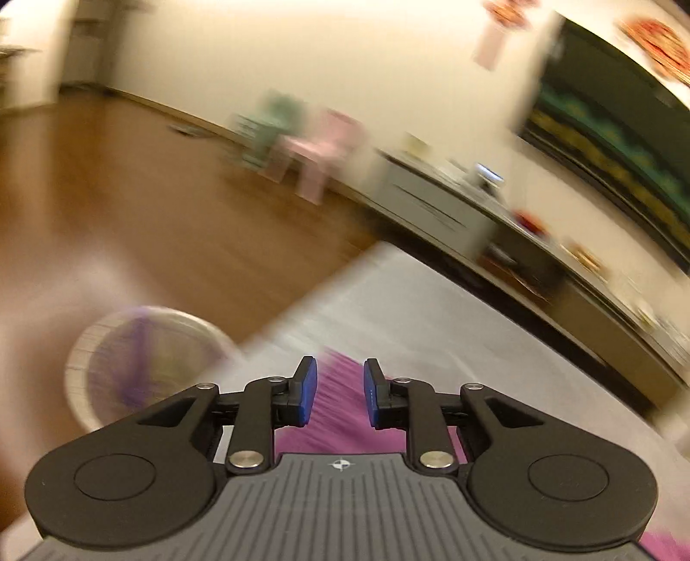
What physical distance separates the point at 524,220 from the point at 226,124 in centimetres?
231.3

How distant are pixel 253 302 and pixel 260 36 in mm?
2160

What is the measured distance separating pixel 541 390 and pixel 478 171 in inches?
59.84

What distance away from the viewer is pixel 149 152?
1695mm

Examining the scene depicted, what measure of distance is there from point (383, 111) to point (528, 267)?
1218 millimetres

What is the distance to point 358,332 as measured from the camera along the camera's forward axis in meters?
0.37

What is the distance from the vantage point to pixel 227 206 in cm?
142.5

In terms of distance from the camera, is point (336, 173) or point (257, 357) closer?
point (257, 357)

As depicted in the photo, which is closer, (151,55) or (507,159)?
(507,159)

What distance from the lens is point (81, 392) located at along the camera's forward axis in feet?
1.07

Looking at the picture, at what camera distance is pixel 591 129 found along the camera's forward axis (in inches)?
43.19

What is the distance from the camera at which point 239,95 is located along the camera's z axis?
7.045 feet

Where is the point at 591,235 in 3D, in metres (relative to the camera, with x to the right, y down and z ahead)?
(1.391, -0.309, 1.384)

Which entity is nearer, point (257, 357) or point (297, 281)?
point (257, 357)

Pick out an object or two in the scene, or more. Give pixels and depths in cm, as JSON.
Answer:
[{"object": "brown wooden floor", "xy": [129, 194], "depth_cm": 125.8}, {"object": "grey marbled tabletop", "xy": [431, 310], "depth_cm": 45.5}, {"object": "purple liner", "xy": [142, 367], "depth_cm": 48.1}, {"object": "purple fleece garment", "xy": [340, 414], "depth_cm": 26.5}]

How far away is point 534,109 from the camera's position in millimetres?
1229

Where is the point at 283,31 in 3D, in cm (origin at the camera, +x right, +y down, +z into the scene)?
(-40.6, -185.9, 173.9)

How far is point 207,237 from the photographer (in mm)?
1188
